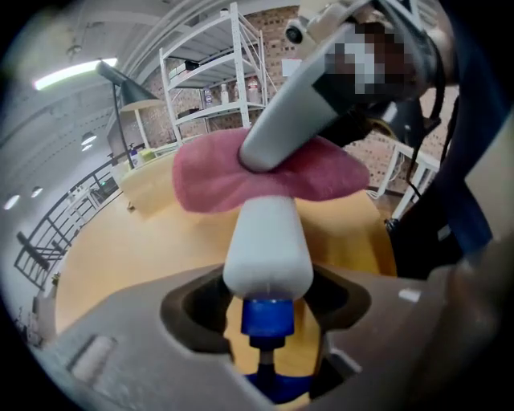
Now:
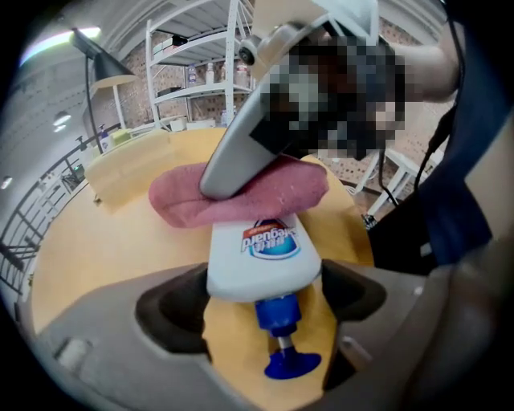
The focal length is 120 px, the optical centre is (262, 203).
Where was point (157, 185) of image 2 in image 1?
moved
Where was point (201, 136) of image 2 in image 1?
hidden
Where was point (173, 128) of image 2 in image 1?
hidden
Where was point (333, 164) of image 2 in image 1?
hidden
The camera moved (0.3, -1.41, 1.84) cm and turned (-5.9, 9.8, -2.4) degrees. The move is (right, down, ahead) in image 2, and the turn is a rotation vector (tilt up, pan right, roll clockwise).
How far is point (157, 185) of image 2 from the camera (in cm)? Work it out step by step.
In image 1: it moved, so can't triangulate
Depth by eye ~ 8.6 cm
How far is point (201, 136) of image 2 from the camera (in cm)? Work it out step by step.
In image 1: hidden, so can't triangulate
Depth by eye ~ 44.0 cm
